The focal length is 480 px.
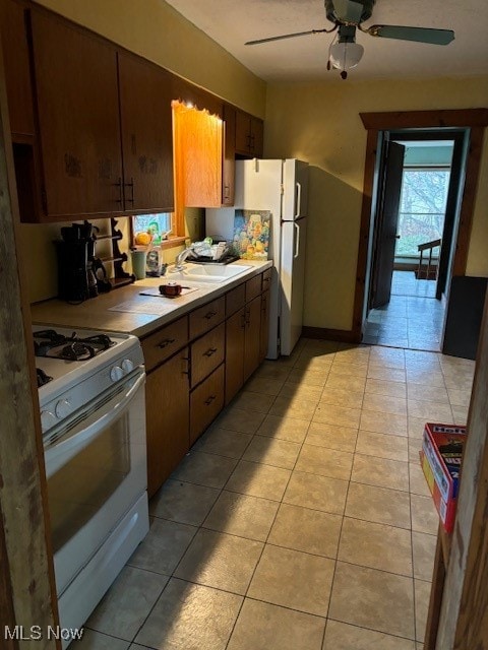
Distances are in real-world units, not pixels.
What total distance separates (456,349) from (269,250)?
78.8 inches

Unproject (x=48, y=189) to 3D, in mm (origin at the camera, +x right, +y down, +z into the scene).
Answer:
(-770, -534, 1874)

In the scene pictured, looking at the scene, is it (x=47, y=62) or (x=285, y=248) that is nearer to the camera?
(x=47, y=62)

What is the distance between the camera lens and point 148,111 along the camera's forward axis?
8.25 feet

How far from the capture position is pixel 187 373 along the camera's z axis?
2.47 meters

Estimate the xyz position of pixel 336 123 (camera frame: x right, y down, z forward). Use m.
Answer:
(0.85, -1.87, 4.40)

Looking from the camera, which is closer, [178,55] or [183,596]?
[183,596]

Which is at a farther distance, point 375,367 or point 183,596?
point 375,367

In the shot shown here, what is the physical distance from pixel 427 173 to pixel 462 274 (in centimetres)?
534

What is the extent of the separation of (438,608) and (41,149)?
197cm

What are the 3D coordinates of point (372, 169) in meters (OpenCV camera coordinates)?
(1.19, -1.44, 4.39)

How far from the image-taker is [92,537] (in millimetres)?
1606

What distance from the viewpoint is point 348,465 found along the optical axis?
8.76 ft

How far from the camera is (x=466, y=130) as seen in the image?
489 centimetres

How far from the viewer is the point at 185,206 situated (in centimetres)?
379

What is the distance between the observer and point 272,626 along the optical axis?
5.49ft

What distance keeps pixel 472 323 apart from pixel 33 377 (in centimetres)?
425

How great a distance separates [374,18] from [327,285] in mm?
2437

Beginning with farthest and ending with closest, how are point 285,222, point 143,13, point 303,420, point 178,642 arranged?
point 285,222 > point 303,420 > point 143,13 > point 178,642

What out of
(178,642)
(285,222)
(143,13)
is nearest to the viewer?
(178,642)

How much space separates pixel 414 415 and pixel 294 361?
126 centimetres

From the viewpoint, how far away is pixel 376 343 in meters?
4.82

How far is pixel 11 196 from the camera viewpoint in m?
0.78
